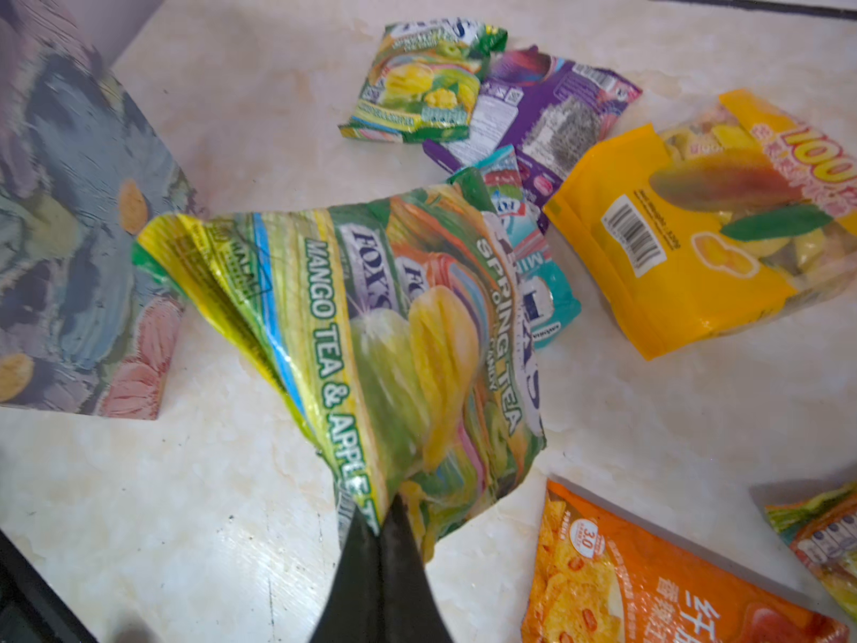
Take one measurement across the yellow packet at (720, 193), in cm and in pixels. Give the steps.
Physical size ≈ 13.1 cm
Edge pixels: (692, 122), (769, 318)
Size in pixels = √((769 - 692)² + (318 - 122)²) = 211 px
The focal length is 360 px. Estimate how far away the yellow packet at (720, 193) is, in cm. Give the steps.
Depth = focal length · physical size / size in pixels = 360 · 13.1 / 211 = 22.4 cm
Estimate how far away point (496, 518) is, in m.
0.25
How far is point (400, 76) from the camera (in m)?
0.35
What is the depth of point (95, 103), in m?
0.22
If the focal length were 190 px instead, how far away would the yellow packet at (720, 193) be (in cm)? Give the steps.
Depth = focal length · physical size / size in pixels = 190 · 13.1 / 211 = 11.8 cm
